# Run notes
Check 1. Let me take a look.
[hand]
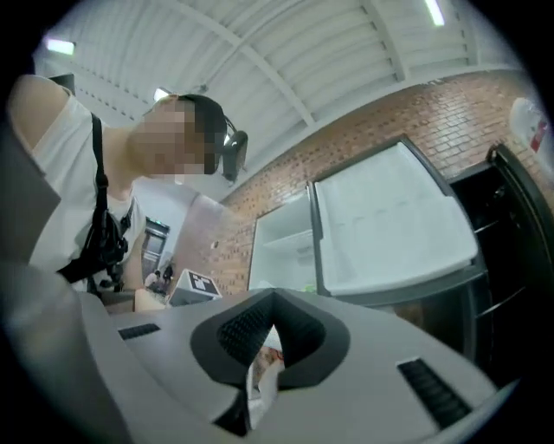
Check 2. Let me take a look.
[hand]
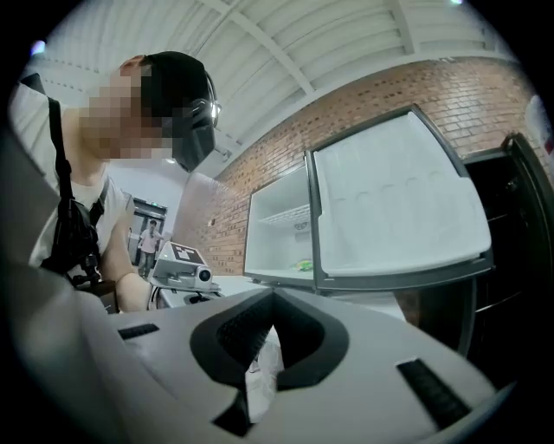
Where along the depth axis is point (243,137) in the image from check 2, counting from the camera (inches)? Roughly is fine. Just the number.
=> 78
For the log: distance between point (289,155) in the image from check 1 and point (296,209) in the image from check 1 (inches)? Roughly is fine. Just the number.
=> 46
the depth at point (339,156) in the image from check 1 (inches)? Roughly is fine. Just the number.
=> 38
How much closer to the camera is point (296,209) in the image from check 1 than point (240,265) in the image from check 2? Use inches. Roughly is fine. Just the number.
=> 21
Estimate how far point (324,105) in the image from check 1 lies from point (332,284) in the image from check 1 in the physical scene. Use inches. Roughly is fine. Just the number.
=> 80
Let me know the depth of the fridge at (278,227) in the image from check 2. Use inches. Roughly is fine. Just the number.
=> 30
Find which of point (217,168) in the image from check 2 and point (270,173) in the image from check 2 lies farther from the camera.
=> point (217,168) in the image from check 2
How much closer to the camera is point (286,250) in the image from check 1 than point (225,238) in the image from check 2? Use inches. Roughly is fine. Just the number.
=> 30
